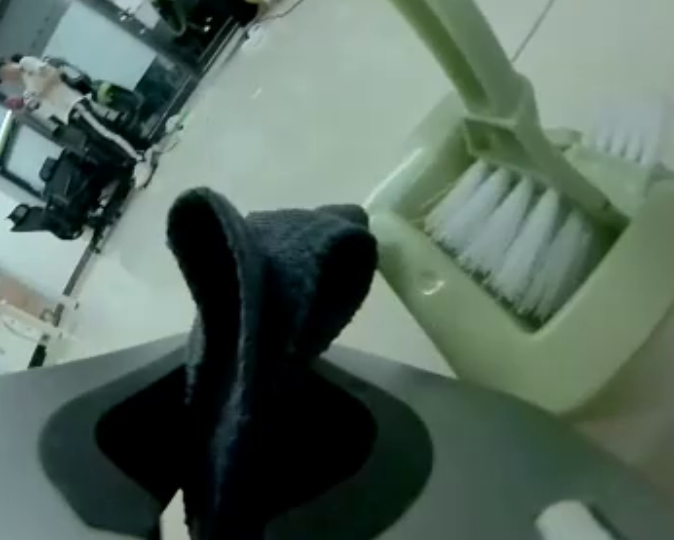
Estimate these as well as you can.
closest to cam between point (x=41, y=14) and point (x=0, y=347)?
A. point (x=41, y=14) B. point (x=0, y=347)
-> A
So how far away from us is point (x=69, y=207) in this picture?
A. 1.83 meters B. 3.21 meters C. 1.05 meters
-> A
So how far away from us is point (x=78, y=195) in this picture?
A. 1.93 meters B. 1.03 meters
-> A
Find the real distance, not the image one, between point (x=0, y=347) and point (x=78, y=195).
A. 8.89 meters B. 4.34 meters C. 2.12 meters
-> C
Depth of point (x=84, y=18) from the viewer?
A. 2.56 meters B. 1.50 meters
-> B
